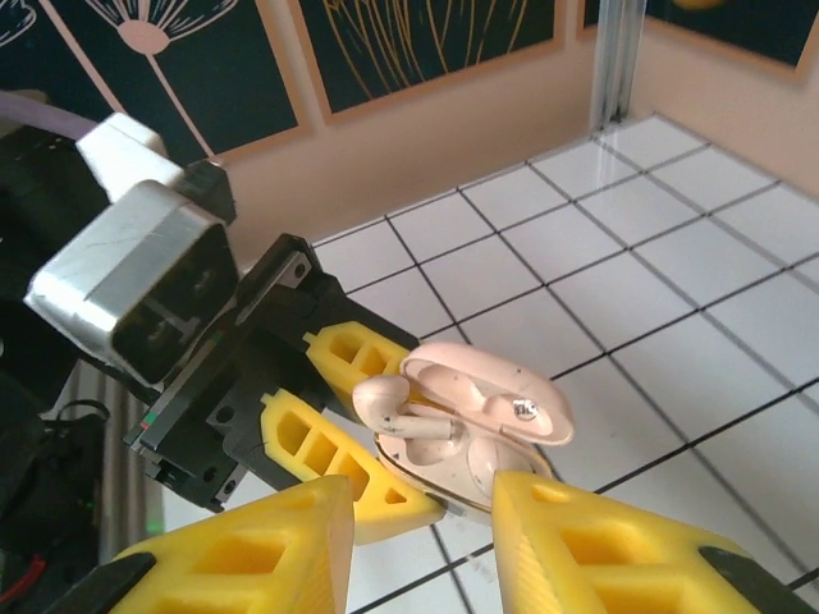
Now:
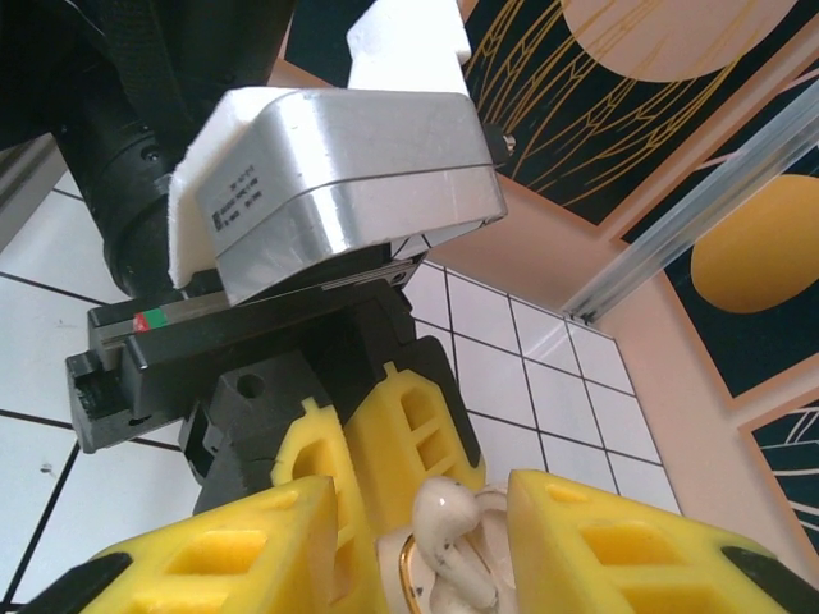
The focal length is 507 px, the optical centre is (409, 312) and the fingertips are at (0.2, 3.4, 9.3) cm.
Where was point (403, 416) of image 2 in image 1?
[338, 358]
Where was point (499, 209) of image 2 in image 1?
[207, 222]
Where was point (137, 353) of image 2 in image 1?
[150, 444]
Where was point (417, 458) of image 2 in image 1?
[363, 374]
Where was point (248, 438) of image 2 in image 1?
[237, 443]
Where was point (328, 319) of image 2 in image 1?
[251, 338]
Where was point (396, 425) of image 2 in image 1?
[335, 368]
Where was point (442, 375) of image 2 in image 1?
[355, 312]
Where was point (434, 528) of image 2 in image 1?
[369, 414]
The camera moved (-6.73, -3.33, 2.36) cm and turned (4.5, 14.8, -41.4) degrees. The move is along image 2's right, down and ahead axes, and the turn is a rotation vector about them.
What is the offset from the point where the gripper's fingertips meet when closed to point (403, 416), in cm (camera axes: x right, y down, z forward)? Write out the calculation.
In image 1: (338, 358)
Lens distortion: small
Corrected for the turn = (338, 358) rotated by (-4.5, -14.8, 41.4) degrees = (178, 289)
Shift in x = 178 − 403 = -225 px
Pixels from centre = 178 − 409 = -231 px
Depth = (focal length × move right − pixels from centre × move ahead) ÷ shift = (507 × (-6.73) − (-231) × 2.36) ÷ (-225) = (-3412.11 − (-545.16)) ÷ (-225) = -2866.95 ÷ (-225) = 12.7 cm
Right of the camera = (x − centre x) × depth ÷ focal length = (403 − 409) × 12.7 ÷ 507 = -0.2 cm
Down from the camera = (y − centre y) × depth ÷ focal length = (416 − 312) × 12.7 ÷ 507 = 2.6 cm
From the fingertips = (right, down, depth) − fingertips = (-0.2, 2.6, 12.7) − (0.2, 3.4, 9.3) = (-0.4, -0.8, 3.4) cm
Between the fingers? no
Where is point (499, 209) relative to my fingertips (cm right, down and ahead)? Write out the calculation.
In image 1: (207, 222)
Lens distortion: small
Corrected for the turn = (207, 222) rotated by (-4.5, -14.8, 41.4) degrees = (168, 81)
Shift in x = 168 − 499 = -331 px
Pixels from centre = 168 − 409 = -241 px
Depth = (focal length × move right − pixels from centre × move ahead) ÷ shift = (507 × (-6.73) − (-241) × 2.36) ÷ (-331) = (-3412.11 − (-568.76)) ÷ (-331) = -2843.35 ÷ (-331) = 8.6 cm
Right of the camera = (x − centre x) × depth ÷ focal length = (499 − 409) × 8.6 ÷ 507 = 1.5 cm
Down from the camera = (y − centre y) × depth ÷ focal length = (209 − 312) × 8.6 ÷ 507 = -1.7 cm
From the fingertips = (right, down, depth) − fingertips = (1.5, -1.7, 8.6) − (0.2, 3.4, 9.3) = (1.3, -5.1, -0.7) cm
Between the fingers? no
